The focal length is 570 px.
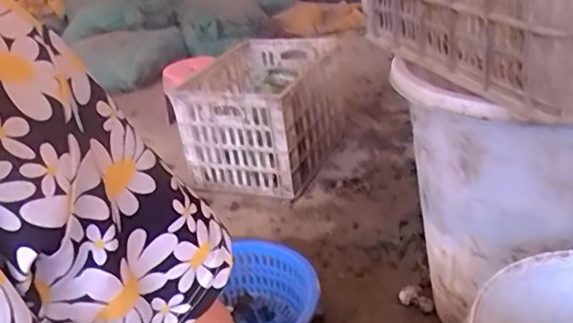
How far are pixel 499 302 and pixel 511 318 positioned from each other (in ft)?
0.103

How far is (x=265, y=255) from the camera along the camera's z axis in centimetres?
120.8

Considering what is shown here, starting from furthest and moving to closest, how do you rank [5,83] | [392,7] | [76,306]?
1. [392,7]
2. [76,306]
3. [5,83]

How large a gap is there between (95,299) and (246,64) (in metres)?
1.853

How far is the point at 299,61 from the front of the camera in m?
2.018

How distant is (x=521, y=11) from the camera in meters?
0.627

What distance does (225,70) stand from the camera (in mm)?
1905

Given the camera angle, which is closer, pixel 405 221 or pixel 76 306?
pixel 76 306

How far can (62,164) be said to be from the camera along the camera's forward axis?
0.725ft

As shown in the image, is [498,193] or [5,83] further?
[498,193]

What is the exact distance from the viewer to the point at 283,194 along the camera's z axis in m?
1.635

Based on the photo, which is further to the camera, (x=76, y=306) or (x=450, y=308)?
(x=450, y=308)

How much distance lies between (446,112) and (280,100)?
0.738 m

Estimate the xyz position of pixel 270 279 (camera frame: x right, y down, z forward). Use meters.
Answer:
(-0.032, 0.246, 1.198)

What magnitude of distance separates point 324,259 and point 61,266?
1154 millimetres

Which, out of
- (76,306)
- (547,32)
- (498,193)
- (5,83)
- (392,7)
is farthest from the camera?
(392,7)

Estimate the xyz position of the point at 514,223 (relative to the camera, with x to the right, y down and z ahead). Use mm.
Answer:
(338, 92, 850)

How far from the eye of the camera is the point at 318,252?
142.7cm

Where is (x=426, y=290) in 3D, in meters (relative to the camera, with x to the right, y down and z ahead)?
(0.293, 0.270, 1.200)

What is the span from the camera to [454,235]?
93.8 centimetres

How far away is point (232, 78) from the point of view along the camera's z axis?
195.9cm

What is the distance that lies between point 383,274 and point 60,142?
3.685 feet

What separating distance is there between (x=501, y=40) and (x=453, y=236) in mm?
370
